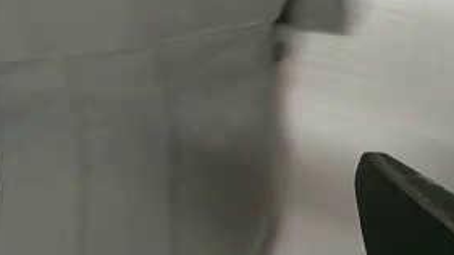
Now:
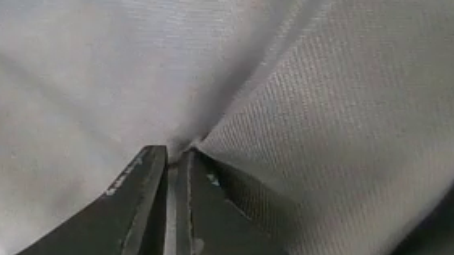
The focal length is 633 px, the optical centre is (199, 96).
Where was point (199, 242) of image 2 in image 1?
on the gripper
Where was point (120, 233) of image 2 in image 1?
on the gripper
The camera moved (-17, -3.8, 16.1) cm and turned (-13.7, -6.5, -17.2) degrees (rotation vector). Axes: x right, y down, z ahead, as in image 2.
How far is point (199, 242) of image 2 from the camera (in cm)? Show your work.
In image 1: it moves with the camera, so can't triangulate
Depth by eye: about 8.9 cm
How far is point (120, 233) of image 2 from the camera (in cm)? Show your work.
In image 1: it moves with the camera, so can't triangulate
Depth by eye: about 9.3 cm
